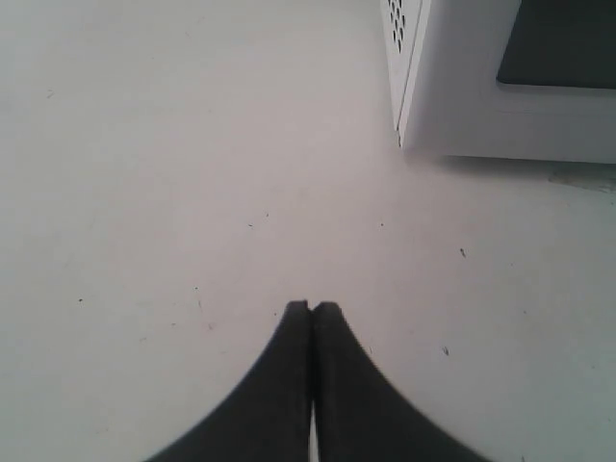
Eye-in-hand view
please estimate depth for pixel (353,68)
Round it. Tell me briefly.
Answer:
About 20 in from the camera.
Calculate the distance from pixel (71,154) to pixel (315,192). Round it. Tell me briefly.
Answer:
Estimated: 8 in.
How far into the scene is pixel (314,349), counting from the camera? Round it. Tell me briefly.
Answer:
I'd say 4 in.
Depth estimate for pixel (284,146), please. Round it. Tell me briefly.
Answer:
Looks like 15 in.
How far off is pixel (139,204) from whoever took this picture? Round it. Tell me briefly.
Answer:
13 in.
